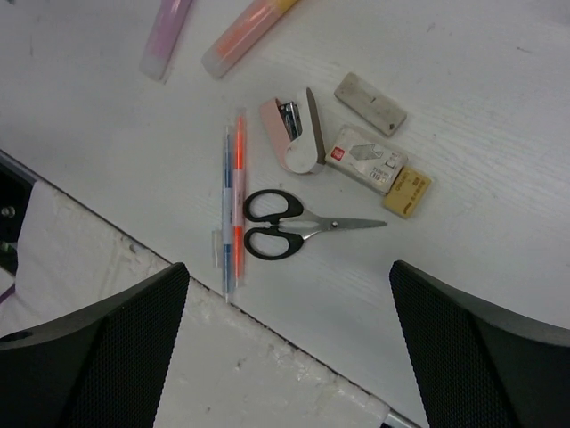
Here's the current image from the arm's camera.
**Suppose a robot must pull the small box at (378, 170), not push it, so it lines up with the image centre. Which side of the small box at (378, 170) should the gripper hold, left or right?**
left

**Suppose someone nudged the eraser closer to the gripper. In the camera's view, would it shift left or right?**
left

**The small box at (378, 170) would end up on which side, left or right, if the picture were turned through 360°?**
right

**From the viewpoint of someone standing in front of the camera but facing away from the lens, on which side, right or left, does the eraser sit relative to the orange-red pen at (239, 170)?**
right

